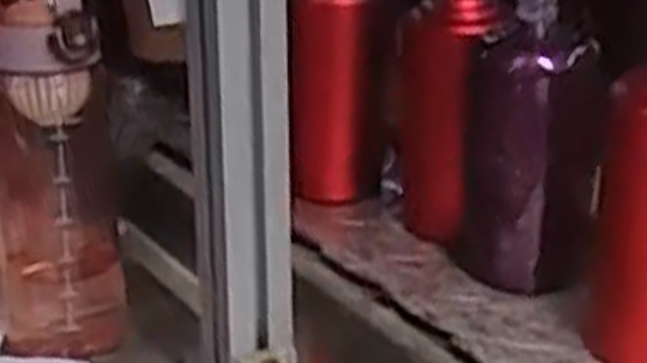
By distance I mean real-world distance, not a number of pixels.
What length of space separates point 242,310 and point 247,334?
0.014 meters

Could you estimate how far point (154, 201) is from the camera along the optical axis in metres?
1.036

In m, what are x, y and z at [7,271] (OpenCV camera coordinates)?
(-0.202, 0.057, 0.776)

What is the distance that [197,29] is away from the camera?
0.653 meters

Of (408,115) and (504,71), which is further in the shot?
(408,115)

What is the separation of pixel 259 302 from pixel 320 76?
0.285 metres

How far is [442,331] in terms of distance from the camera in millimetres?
746

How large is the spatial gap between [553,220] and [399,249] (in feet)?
0.381

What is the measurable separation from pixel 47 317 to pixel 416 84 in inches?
12.85

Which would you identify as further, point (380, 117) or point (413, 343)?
point (380, 117)

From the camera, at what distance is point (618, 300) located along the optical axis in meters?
0.712

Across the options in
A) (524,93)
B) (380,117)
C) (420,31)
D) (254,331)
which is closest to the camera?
(254,331)

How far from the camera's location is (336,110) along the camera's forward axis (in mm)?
944

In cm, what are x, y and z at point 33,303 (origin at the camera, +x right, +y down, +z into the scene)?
(-18.9, 8.0, 78.9)

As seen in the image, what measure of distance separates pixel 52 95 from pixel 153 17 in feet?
0.288

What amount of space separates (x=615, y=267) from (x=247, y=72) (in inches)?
10.04

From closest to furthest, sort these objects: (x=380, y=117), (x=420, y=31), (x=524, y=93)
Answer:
1. (x=524, y=93)
2. (x=420, y=31)
3. (x=380, y=117)

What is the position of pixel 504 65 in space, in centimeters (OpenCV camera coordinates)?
(11.6, -7.4, 78.7)

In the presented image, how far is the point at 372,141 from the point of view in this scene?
97.5 centimetres

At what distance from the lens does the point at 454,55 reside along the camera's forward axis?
2.912 feet

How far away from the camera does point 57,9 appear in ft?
2.293

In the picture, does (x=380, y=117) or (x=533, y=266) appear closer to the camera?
(x=533, y=266)
